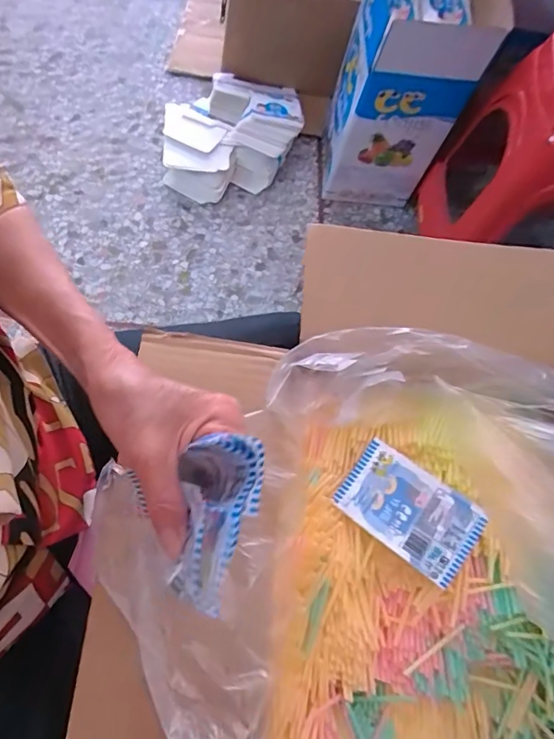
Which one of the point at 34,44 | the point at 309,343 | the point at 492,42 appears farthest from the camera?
the point at 34,44

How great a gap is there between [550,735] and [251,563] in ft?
0.99

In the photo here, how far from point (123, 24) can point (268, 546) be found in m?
1.72

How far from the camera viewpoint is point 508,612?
1.376ft

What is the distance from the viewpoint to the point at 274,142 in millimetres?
1223

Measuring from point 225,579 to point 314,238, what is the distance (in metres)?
0.31

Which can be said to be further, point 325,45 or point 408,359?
point 325,45

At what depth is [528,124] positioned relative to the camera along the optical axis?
37.49 inches

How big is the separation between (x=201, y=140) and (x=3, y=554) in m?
1.24

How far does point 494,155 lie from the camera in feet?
4.38

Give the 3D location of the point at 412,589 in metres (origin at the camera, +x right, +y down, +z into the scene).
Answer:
(0.104, 0.177, 0.413)

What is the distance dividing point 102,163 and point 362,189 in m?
0.73

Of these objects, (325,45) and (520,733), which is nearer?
(520,733)

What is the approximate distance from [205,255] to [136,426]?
3.377 feet

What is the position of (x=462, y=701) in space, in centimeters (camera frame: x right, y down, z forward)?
(14.2, 26.6, 41.8)

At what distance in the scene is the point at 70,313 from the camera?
0.959 feet

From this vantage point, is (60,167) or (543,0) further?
(60,167)

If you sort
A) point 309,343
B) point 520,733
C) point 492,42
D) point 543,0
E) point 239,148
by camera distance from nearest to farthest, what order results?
1. point 309,343
2. point 520,733
3. point 492,42
4. point 543,0
5. point 239,148

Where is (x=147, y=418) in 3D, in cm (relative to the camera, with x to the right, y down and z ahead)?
(-7.4, 2.7, 25.6)

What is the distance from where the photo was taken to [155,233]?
1.21 metres

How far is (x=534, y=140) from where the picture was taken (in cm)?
95.4

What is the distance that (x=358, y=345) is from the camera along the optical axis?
1.325 ft

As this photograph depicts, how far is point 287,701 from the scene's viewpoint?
0.39 meters
